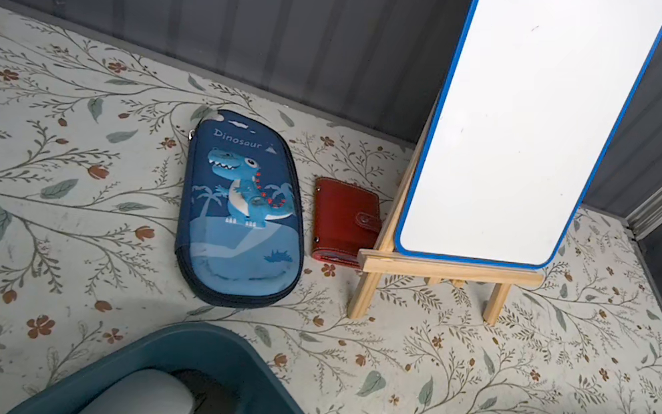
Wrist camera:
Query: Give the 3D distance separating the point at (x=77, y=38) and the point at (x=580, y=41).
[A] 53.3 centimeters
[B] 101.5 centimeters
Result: A
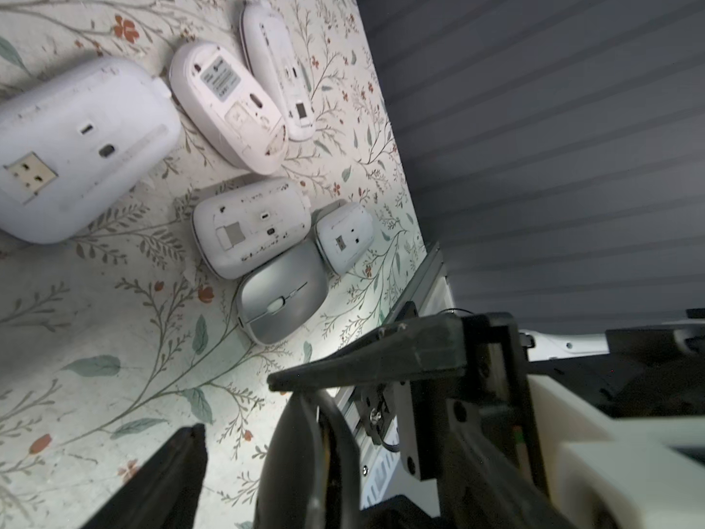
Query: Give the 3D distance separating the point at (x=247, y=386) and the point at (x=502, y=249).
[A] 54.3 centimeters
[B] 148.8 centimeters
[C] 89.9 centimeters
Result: A
